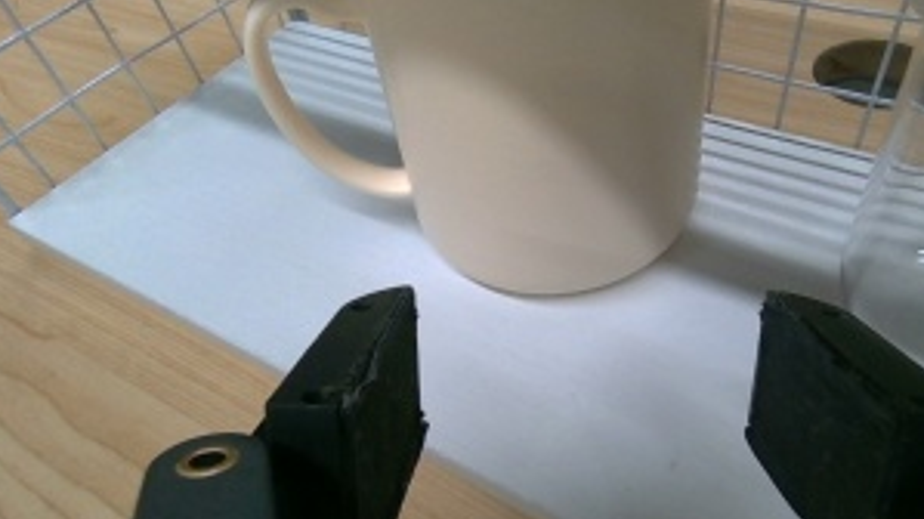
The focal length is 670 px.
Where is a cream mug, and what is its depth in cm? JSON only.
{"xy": [542, 41], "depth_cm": 13.1}
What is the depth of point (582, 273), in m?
0.181
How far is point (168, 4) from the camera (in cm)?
37.9
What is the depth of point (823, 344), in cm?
8.8
